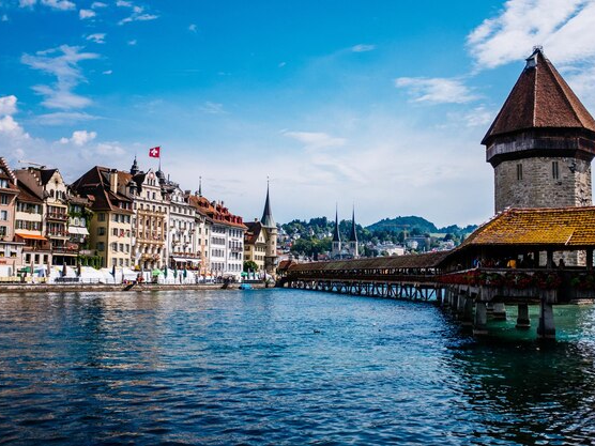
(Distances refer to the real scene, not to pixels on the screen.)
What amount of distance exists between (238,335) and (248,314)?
637 inches

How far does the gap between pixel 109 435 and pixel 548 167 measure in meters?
53.4

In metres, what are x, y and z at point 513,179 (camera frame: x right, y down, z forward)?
(20.18, -4.10, 61.09)

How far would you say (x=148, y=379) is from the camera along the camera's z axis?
20.7 meters

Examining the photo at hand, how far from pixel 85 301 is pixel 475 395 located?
47.6 m

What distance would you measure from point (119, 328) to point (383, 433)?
2397 cm

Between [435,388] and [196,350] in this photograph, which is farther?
[196,350]

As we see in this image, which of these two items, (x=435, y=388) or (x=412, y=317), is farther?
(x=412, y=317)

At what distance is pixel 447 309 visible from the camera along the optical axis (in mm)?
58725

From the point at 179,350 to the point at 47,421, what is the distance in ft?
41.2

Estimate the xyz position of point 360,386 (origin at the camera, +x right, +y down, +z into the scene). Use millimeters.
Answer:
(1907, 4988, 19910)

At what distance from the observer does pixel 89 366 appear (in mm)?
22814

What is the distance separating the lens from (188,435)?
14328 mm

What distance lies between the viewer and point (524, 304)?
1461 inches

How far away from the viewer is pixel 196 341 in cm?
3092

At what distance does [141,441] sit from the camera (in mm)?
13842

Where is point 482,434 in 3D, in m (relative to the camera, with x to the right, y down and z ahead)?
(4.15, 4.77, 14.69)

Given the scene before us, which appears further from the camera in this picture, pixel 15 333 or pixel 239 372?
pixel 15 333

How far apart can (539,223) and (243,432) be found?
63.0 ft

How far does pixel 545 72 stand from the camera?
2469 inches

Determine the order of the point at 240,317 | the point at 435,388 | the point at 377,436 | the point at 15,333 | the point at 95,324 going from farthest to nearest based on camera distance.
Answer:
the point at 240,317, the point at 95,324, the point at 15,333, the point at 435,388, the point at 377,436

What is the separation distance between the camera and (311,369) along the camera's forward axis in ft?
75.9

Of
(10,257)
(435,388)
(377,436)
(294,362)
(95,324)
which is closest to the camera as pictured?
(377,436)
